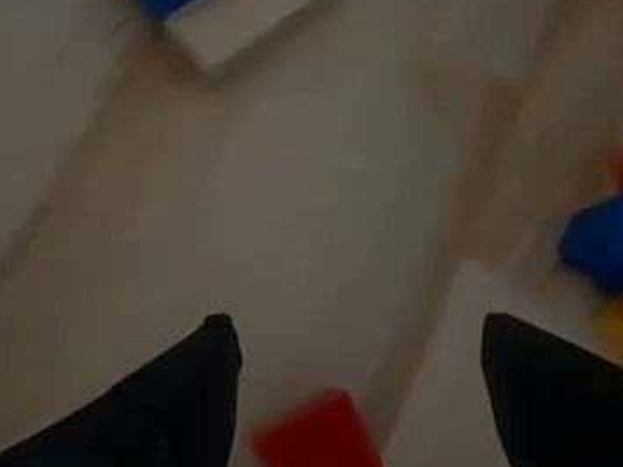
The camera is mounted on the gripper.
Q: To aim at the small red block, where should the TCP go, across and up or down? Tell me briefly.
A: Approximately 0.7 cm to the left and 6.4 cm down.
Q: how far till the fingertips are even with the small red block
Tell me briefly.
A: Looks like 4.1 cm.
